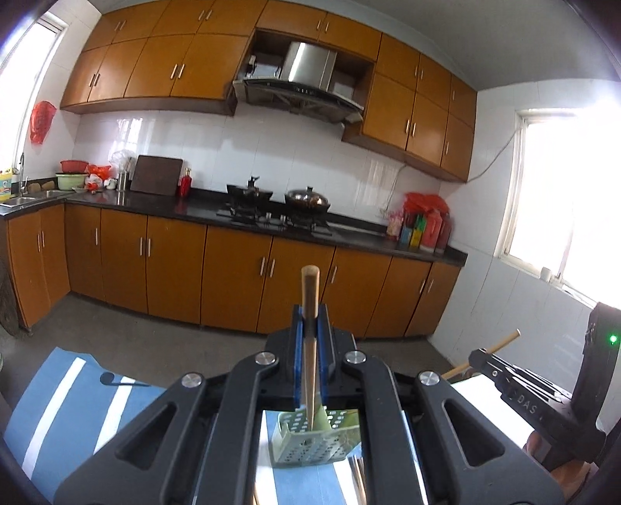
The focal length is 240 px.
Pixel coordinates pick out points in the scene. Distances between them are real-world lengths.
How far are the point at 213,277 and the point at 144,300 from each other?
539 mm

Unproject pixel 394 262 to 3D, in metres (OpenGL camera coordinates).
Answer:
(0.572, -0.062, -1.544)

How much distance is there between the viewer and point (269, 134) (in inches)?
65.37

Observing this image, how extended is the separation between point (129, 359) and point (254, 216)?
116.9cm

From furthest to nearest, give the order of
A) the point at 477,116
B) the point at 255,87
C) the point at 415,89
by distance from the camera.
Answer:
1. the point at 477,116
2. the point at 415,89
3. the point at 255,87

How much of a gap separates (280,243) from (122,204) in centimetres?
102.8

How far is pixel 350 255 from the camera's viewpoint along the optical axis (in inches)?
57.55

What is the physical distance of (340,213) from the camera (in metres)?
1.958

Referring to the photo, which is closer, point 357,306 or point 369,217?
point 357,306

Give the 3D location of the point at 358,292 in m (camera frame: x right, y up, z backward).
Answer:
(0.320, -0.260, -1.556)

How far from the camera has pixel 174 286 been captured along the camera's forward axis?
50.49 inches

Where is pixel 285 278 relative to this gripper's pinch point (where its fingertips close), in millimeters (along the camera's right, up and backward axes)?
(-148, -112, -1287)

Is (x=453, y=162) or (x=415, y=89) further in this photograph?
(x=453, y=162)

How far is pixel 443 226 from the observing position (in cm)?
179.4

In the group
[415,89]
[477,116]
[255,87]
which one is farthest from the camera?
[477,116]

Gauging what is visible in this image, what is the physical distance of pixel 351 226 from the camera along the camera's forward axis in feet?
6.550

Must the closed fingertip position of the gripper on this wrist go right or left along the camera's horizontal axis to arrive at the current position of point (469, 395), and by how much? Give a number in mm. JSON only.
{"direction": "right", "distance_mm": 462}

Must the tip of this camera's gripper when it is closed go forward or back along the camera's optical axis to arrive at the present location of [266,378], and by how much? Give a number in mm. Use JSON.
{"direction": "back", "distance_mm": 59}

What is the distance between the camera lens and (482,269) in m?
1.507

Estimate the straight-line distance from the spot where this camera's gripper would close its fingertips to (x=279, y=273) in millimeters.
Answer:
1284

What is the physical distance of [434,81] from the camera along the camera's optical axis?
54.70 inches

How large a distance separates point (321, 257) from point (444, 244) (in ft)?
3.934

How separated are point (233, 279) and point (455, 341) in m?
1.775

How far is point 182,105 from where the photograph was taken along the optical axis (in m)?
1.276

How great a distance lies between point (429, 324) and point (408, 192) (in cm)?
120.7

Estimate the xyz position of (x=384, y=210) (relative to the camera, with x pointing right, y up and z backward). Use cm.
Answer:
(66.3, 38.2, -203.3)
